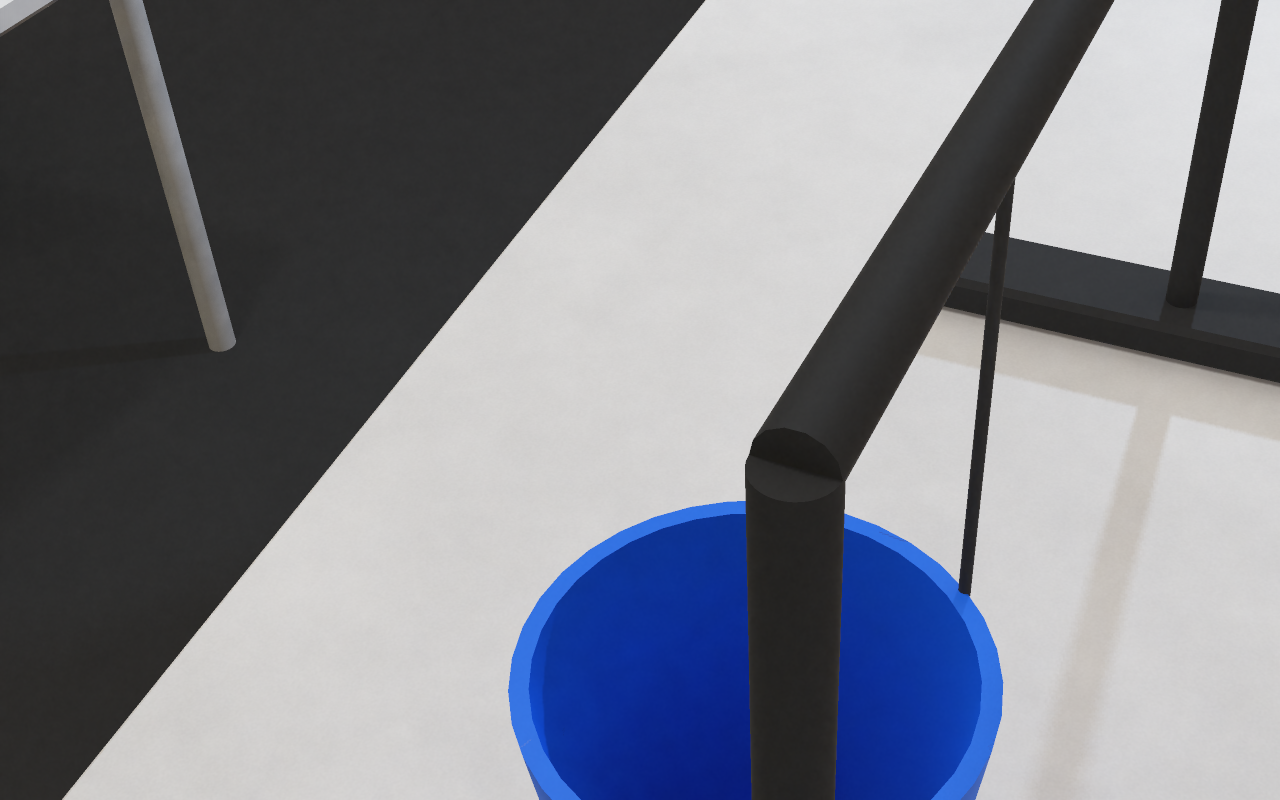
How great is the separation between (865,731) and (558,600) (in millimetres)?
63

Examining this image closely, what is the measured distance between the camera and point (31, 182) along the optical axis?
77.05 inches

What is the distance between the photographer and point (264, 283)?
176.5cm

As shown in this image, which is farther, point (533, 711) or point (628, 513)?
point (628, 513)

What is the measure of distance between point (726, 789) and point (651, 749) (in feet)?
0.07

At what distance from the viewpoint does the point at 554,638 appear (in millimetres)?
248

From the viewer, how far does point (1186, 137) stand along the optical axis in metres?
0.56

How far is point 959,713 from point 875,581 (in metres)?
0.03

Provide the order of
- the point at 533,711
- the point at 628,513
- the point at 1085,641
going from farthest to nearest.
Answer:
the point at 628,513 → the point at 1085,641 → the point at 533,711

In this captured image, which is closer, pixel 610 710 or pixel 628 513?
pixel 610 710

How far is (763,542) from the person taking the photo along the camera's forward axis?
0.14 meters

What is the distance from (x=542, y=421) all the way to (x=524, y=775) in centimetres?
12.4

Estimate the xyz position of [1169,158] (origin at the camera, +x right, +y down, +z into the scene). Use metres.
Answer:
(0.181, -0.083, 0.552)

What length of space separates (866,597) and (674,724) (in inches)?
1.74

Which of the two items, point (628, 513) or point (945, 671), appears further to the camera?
point (628, 513)

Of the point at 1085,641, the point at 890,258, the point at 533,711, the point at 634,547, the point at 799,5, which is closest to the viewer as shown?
the point at 890,258

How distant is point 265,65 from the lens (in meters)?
2.15

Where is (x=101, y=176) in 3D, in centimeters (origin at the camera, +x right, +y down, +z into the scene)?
(-65.3, -27.1, 195.9)

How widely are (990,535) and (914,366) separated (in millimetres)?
72

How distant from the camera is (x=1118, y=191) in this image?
21.19 inches

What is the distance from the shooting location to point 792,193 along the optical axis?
21.59 inches

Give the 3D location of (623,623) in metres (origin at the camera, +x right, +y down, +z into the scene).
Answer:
(-0.003, 0.036, 0.263)

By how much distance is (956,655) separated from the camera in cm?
24.4
